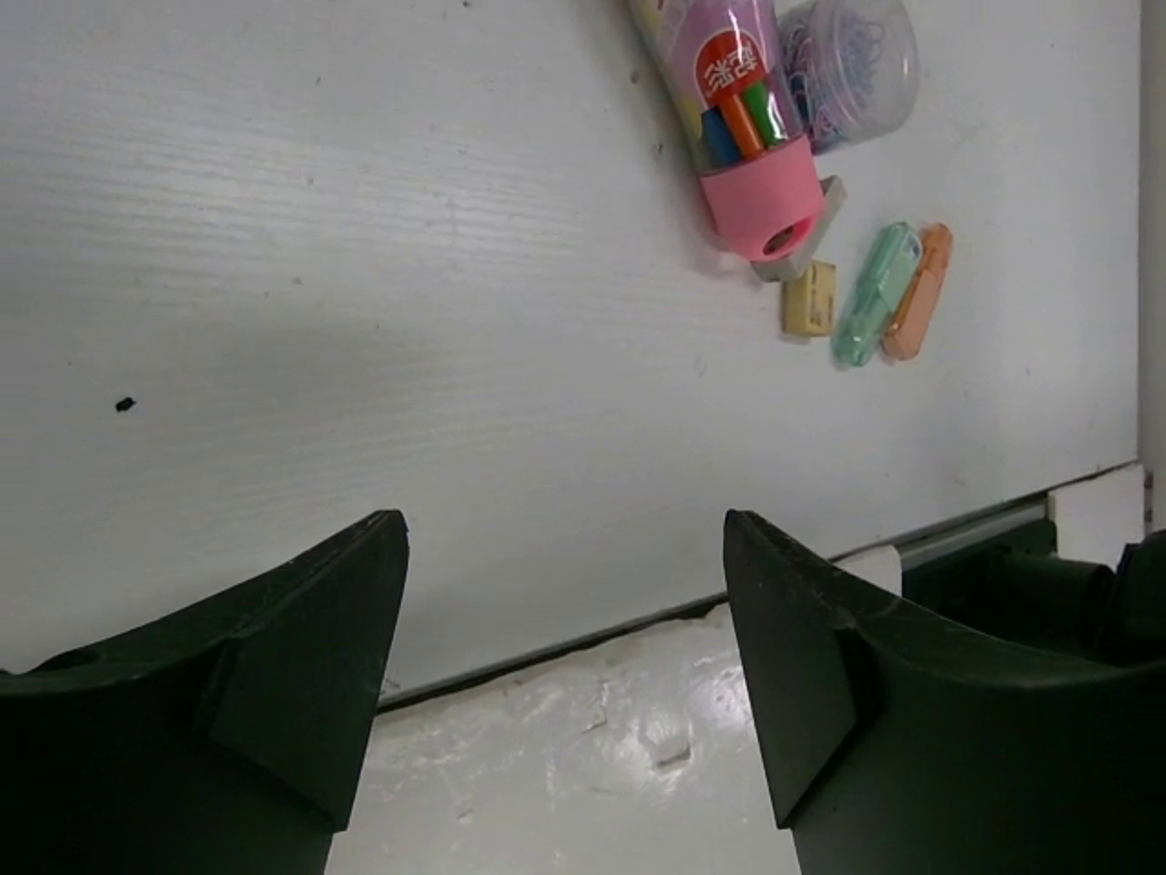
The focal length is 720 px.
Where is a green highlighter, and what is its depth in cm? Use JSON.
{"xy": [893, 263], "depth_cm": 35.7}
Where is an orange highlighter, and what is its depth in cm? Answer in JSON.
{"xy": [908, 327], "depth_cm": 36.7}
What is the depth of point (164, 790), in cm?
6.8
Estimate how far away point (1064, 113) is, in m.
0.507
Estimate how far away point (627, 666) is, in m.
0.274
